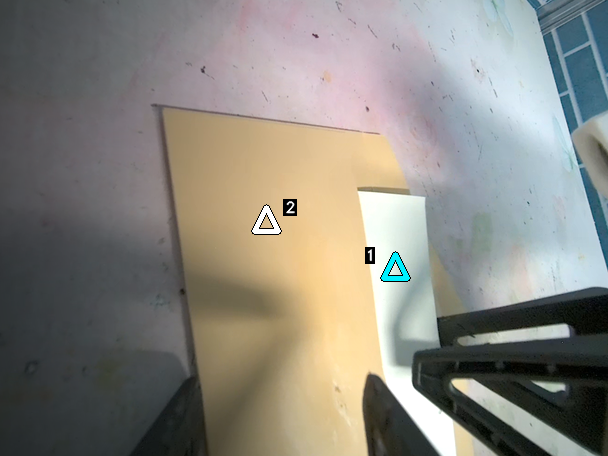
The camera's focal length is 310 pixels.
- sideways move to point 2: left 0.2 in
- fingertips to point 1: 3.6 in
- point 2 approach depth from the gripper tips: 2.0 in
